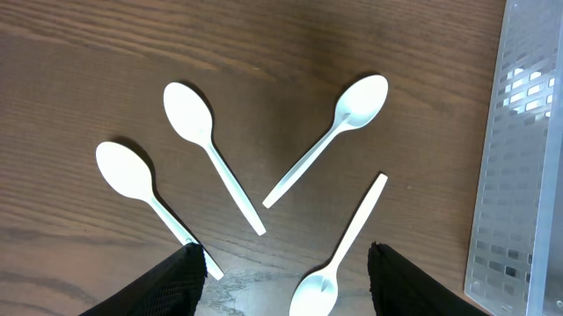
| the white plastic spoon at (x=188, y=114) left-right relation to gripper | left |
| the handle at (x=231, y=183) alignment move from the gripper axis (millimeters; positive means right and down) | -50, 72 |
